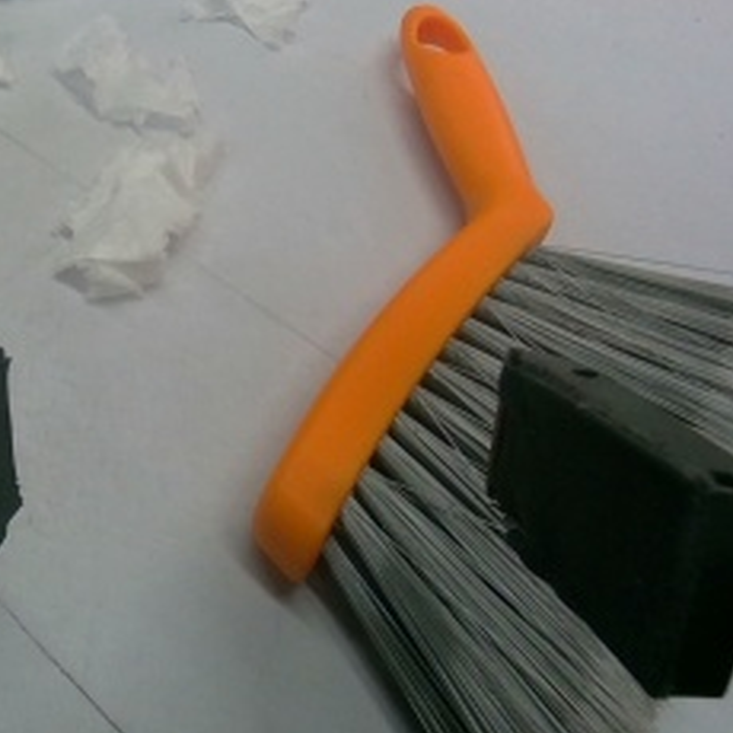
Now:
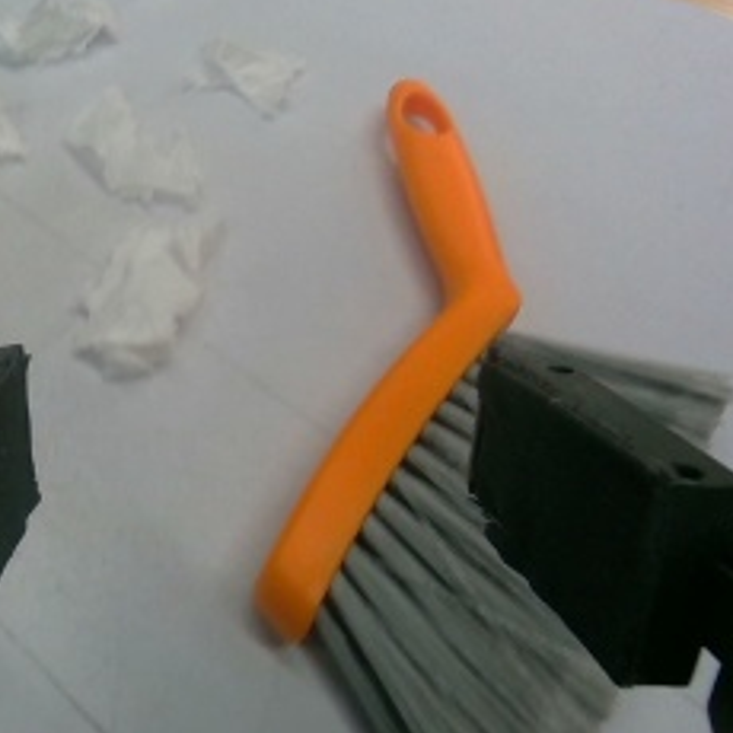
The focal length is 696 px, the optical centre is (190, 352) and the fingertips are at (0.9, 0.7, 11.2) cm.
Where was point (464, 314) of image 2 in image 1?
[487, 231]
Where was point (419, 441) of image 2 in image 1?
[426, 380]
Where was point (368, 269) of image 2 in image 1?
[379, 192]
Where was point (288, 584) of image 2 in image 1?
[287, 524]
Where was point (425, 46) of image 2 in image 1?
out of view
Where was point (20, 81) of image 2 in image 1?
[8, 11]
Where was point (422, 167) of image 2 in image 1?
[439, 89]
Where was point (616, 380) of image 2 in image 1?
[664, 298]
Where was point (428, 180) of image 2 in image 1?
[447, 102]
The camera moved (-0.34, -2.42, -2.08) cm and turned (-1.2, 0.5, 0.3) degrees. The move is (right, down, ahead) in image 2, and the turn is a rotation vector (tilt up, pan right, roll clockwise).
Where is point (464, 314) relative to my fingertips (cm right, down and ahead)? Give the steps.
Match in image 1: (487, 231)
Lens distortion: small
Corrected for the turn = (487, 231) rotated by (1.2, -0.5, -0.3) degrees = (480, 215)
Disparity in y = 215 − 314 = -99 px
Pixels from centre = 215 − 352 = -137 px
Depth = (focal length × move down − pixels from centre × move ahead) / disparity = (696 × (-2.42) − (-137) × (-2.08)) / (-99) = (-1684.32 − 284.96) / (-99) = -1969.28 / (-99) = 19.9 cm
Right of the camera = (x − centre x) × depth / focal length = (464 − 190) × 19.9 / 696 = 7.8 cm
Down from the camera = (y − centre y) × depth / focal length = (314 − 352) × 19.9 / 696 = -1.1 cm
From the fingertips = (right, down, depth) − fingertips = (7.8, -1.1, 19.9) − (0.9, 0.7, 11.2) = (6.9, -1.8, 8.7) cm
Between the fingers? no
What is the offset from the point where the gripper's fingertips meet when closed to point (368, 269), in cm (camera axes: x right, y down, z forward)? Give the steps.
Match in image 1: (379, 192)
Lens distortion: small
Corrected for the turn = (379, 192) rotated by (1.2, -0.5, -0.3) degrees = (373, 176)
Disparity in y = 176 − 269 = -93 px
Pixels from centre = 176 − 352 = -176 px
Depth = (focal length × move down − pixels from centre × move ahead) / disparity = (696 × (-2.42) − (-176) × (-2.08)) / (-93) = (-1684.32 − 366.08) / (-93) = -2050.4 / (-93) = 22.0 cm
Right of the camera = (x − centre x) × depth / focal length = (368 − 190) × 22.0 / 696 = 5.6 cm
Down from the camera = (y − centre y) × depth / focal length = (269 − 352) × 22.0 / 696 = -2.6 cm
From the fingertips = (right, down, depth) − fingertips = (5.6, -2.6, 22.0) − (0.9, 0.7, 11.2) = (4.7, -3.3, 10.8) cm
Between the fingers? no
